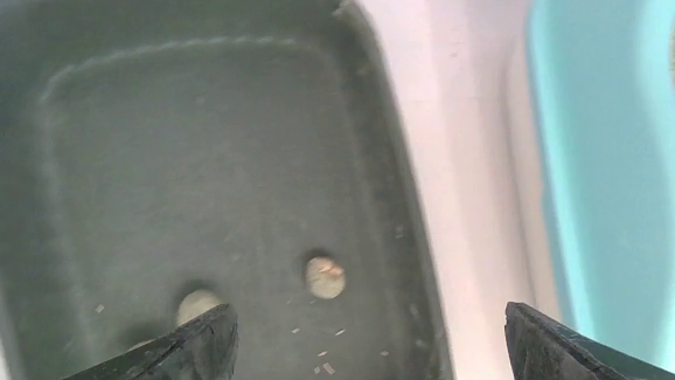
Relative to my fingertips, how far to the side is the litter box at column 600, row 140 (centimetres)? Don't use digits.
Fourteen centimetres right.
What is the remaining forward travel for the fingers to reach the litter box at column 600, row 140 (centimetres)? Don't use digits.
Fourteen centimetres.
